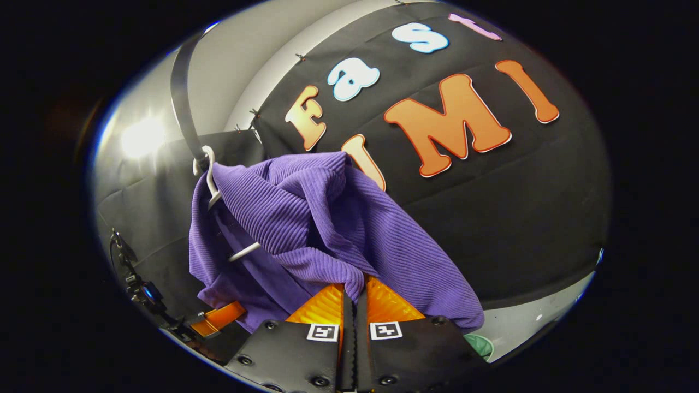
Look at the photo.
From this vantage point, how far off is the spot at pixel column 342, row 249? 0.139 m.
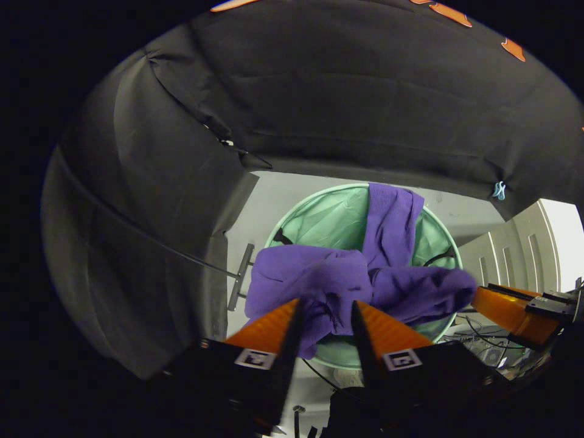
From this vantage point, how far off is the spot at pixel column 447, row 244? 0.297 m.
